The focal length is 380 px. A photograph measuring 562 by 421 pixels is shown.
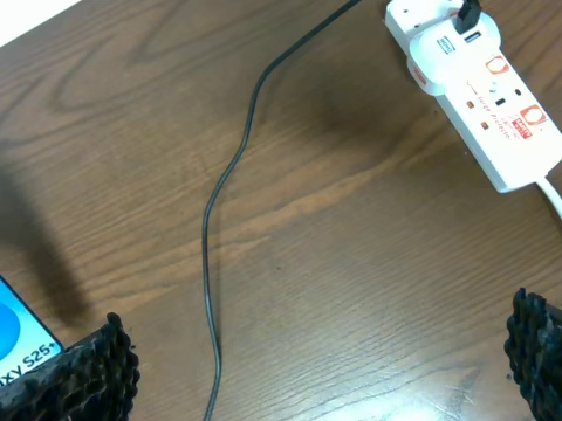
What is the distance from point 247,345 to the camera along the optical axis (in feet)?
1.146

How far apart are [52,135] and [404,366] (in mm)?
432

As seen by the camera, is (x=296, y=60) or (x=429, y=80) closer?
(x=429, y=80)

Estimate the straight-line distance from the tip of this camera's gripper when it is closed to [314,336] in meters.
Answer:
0.256

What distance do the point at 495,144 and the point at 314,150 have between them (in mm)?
159

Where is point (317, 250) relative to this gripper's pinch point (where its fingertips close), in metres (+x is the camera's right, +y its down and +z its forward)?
(0.028, 0.003, 0.254)

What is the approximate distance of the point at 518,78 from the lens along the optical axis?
31.2 centimetres

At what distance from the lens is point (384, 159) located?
1.144 feet

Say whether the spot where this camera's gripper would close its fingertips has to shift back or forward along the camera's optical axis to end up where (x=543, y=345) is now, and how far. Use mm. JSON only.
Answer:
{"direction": "back", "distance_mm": 20}

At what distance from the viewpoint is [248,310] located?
35.4 cm

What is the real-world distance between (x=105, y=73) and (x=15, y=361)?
0.975ft

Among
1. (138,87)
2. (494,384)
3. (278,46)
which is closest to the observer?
(494,384)

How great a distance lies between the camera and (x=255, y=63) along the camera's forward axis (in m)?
0.394

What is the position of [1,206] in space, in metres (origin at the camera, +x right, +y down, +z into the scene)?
(-0.302, -0.004, 0.432)

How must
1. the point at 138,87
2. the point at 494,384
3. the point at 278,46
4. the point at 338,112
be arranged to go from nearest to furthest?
the point at 494,384 → the point at 338,112 → the point at 278,46 → the point at 138,87

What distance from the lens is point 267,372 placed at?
1.120 feet

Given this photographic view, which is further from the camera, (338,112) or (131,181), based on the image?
(131,181)

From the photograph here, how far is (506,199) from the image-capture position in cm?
31.9

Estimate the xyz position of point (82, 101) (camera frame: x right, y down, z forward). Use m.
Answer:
(-0.217, -0.121, 0.432)

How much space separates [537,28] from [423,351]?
0.316 metres

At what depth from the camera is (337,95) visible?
0.369 metres

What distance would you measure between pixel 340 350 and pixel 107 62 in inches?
15.39

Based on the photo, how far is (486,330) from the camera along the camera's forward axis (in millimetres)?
307

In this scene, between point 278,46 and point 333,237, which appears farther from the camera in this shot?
point 278,46

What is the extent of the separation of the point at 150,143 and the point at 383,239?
256 mm

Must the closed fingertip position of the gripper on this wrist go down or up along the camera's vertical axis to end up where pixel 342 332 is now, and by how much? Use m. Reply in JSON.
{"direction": "down", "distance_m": 0.074}

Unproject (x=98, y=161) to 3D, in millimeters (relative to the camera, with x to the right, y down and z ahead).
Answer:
(-191, -51, 414)
